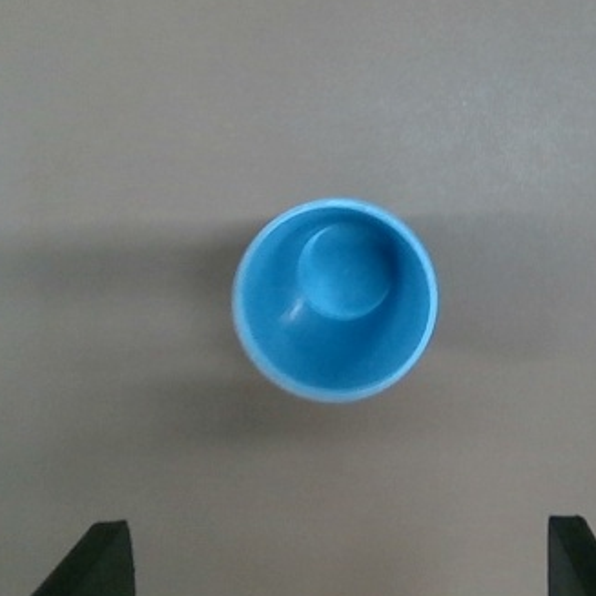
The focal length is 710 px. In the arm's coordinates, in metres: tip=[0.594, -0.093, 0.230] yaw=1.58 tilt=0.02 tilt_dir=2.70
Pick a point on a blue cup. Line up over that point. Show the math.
Blue cup: at (336, 298)
Spot straight below the gripper: (356, 383)
Gap right in the image ≈ -0.013 m
Gap up in the image ≈ 0.023 m
Image right, in the arm's axes = (cos(yaw), sin(yaw)) = (cos(1.58), sin(1.58)) = (-0.009, 1.000)
Image up, in the arm's axes = (-sin(yaw), cos(yaw)) = (-1.000, -0.009)
Move = gap right · image right + gap up · image up = -0.013 · (-0.009, 1.000) + 0.023 · (-1.000, -0.009) = (-0.023, -0.013) m
New position = tip + move = (0.594, -0.093) + (-0.023, -0.013) = (0.571, -0.106) m
Distance to move = √((-0.023)² + (-0.013)²) = 0.026 m
Lined up to begin with (within 0.02 m)? 0.026 ≥ 0.02, so no
